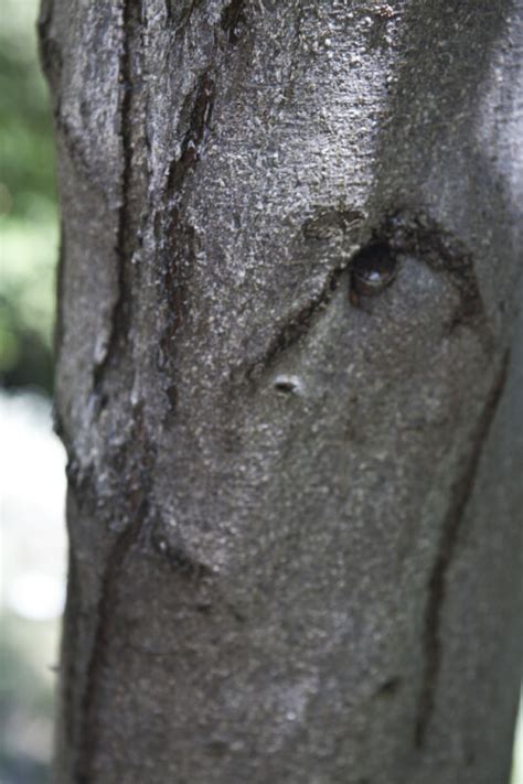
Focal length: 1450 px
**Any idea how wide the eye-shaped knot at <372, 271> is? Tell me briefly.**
Just about 2.1 centimeters.

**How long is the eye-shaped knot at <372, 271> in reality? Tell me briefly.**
close to 3.2 centimeters

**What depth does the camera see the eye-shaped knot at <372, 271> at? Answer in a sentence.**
The camera is 68.6 centimeters from the eye-shaped knot at <372, 271>.

